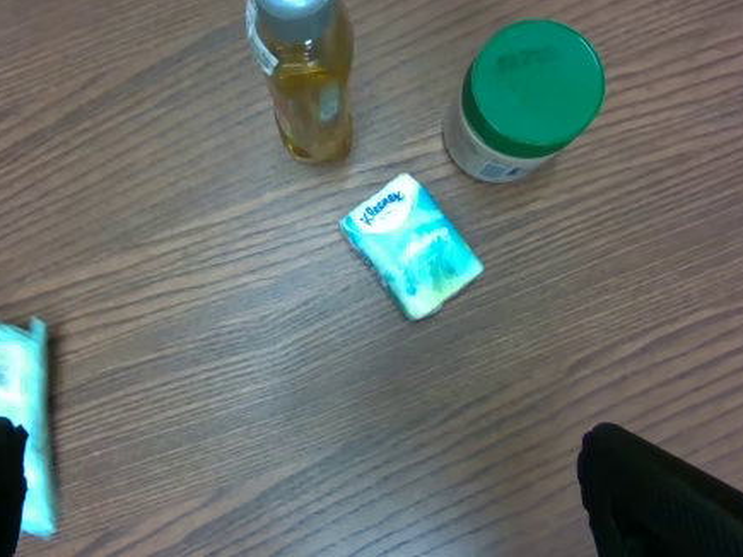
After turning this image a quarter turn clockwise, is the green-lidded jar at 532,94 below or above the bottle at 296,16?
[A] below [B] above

[A] below

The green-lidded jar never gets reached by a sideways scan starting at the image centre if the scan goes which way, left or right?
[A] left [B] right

[A] left

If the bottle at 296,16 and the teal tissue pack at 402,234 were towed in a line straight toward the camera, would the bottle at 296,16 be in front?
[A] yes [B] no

[A] yes

